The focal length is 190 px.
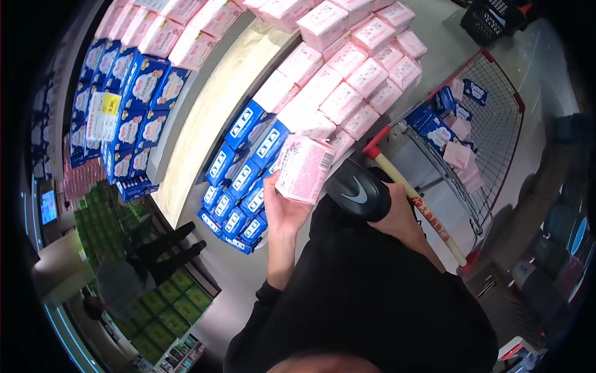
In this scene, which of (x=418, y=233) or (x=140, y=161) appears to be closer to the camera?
(x=418, y=233)

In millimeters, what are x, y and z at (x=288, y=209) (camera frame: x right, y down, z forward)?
(-45, 32, 353)

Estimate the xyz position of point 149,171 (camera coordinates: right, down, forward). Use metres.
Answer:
(-0.594, -0.079, 0.501)

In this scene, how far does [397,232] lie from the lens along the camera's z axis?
28.6cm

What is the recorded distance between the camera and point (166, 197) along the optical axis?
1.867ft

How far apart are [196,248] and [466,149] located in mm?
2698

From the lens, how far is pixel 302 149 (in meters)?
0.292

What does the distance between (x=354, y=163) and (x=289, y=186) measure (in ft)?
0.359

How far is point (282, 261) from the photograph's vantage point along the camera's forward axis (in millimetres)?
345

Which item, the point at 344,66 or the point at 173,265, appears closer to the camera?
the point at 344,66

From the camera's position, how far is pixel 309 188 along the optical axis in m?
0.317

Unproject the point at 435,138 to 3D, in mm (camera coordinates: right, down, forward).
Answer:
(386, -172, 489)

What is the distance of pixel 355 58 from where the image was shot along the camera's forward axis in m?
0.393

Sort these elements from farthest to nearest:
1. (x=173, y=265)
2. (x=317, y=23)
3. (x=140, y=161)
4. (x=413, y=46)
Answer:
(x=173, y=265), (x=140, y=161), (x=413, y=46), (x=317, y=23)

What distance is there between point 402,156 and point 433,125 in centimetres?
73.4

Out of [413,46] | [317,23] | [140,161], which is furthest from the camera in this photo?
[140,161]

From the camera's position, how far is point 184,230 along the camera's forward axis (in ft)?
6.692

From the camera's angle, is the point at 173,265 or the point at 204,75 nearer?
the point at 204,75

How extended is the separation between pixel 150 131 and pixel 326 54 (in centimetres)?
53.8

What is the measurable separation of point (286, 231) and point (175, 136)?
19.12 inches

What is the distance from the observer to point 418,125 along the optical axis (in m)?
0.512

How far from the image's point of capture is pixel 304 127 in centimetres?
47.0

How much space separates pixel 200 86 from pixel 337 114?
15.62 inches
